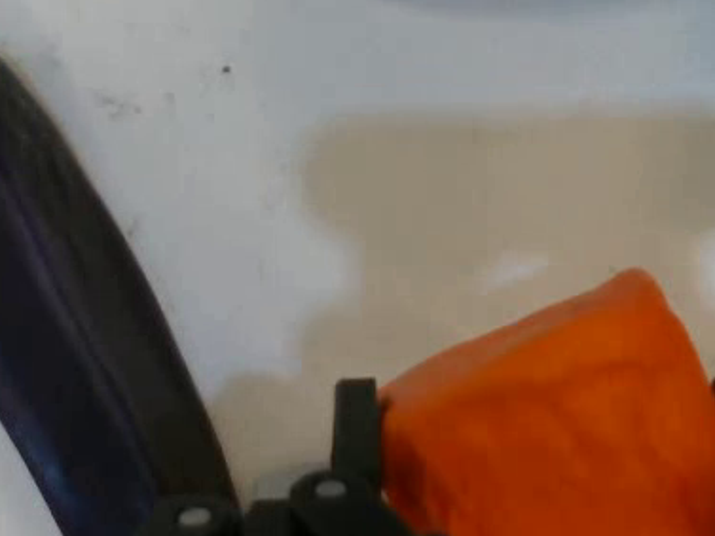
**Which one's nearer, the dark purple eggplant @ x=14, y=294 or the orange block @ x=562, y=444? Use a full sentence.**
Of the dark purple eggplant @ x=14, y=294 and the orange block @ x=562, y=444, the shallower in depth is the orange block.

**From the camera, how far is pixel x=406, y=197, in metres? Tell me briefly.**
Pixel x=406, y=197 appears at a camera distance of 0.257 m.

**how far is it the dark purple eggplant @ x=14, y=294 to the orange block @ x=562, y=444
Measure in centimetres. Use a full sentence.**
From the dark purple eggplant @ x=14, y=294 to the orange block @ x=562, y=444 it is 12.9 cm.

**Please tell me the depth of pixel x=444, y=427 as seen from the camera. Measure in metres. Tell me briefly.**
Pixel x=444, y=427 sits 0.168 m from the camera.

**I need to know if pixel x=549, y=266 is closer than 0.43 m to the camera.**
Yes.

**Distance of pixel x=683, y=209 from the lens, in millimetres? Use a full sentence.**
Relative to the camera, pixel x=683, y=209 sits at a depth of 242 mm.

